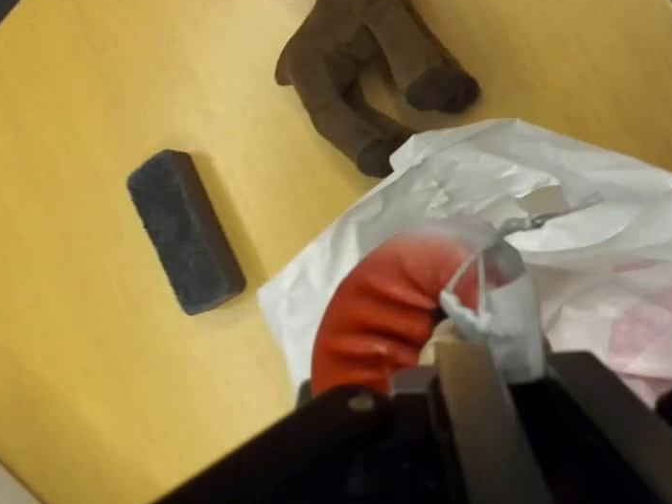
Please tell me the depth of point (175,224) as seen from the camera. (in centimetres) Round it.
55

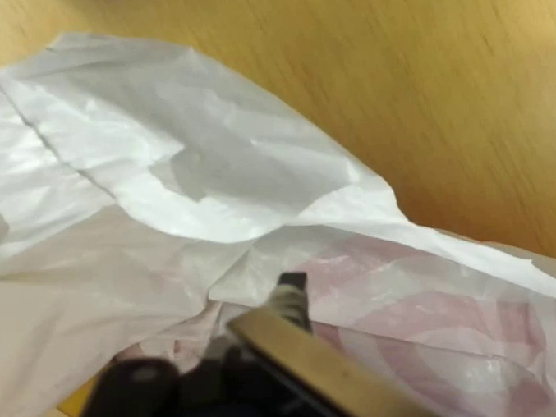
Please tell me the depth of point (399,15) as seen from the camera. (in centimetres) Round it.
30

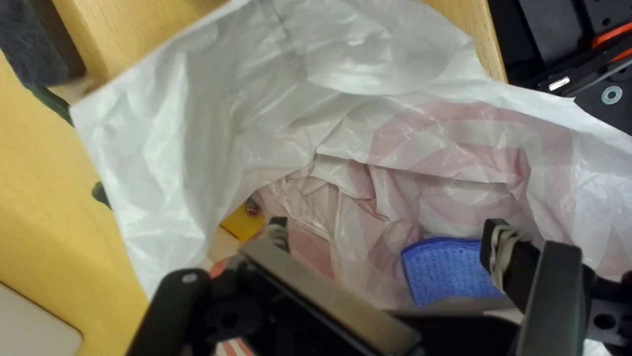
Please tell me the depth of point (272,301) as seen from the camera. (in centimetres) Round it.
10

